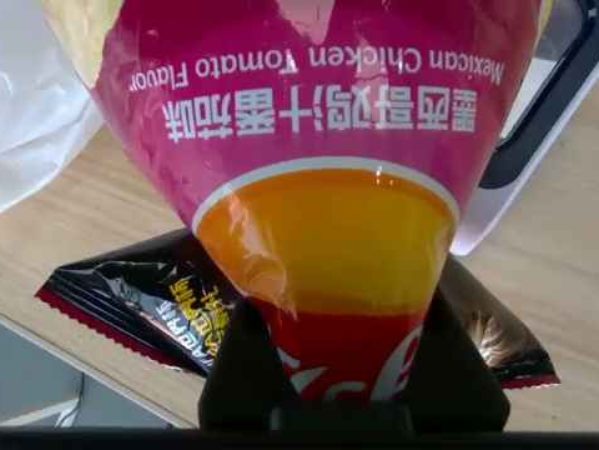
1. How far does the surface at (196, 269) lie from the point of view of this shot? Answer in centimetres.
Approximately 11.2 cm
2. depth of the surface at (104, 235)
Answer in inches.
Approximately 9.7 in
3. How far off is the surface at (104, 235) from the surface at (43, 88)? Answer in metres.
Approximately 0.087 m
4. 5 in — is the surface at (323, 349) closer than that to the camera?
Yep
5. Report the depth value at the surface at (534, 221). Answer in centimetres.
Approximately 20.0 cm
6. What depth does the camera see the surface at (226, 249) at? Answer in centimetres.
Approximately 6.7 cm
